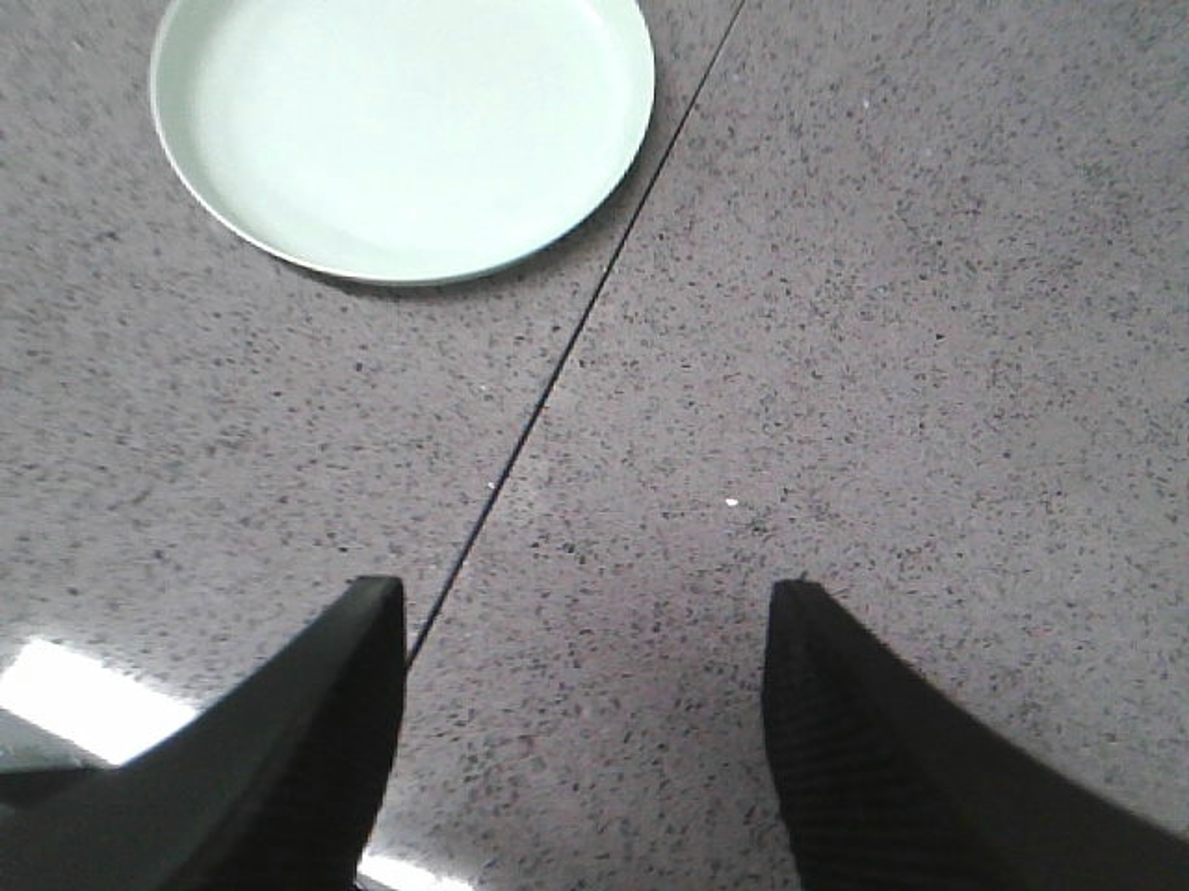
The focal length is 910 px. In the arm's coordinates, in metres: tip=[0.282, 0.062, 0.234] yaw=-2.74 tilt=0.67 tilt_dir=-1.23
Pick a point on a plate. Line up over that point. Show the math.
Plate: pixel (404, 130)
Spot straight below the gripper: (554, 673)
Gap right in the picture ≈ -0.063 m
Gap up in the picture ≈ 0.205 m
Picture right, in the arm's axes = (cos(yaw), sin(yaw)) = (cos(-2.74), sin(-2.74)) = (-0.920, -0.391)
Picture up, in the arm's axes = (-sin(yaw), cos(yaw)) = (0.391, -0.920)
Move = gap right × picture right + gap up × picture up = -0.063 × (-0.920, -0.391) + 0.205 × (0.391, -0.920) = (0.138, -0.164) m
Goal = tip + move = (0.282, 0.062) + (0.138, -0.164) = (0.420, -0.102) m
Length of the move = √(0.138² + (-0.164)²) = 0.214 m
Lined up before moving (within 0.02 m)? 0.214 ≥ 0.02, so no
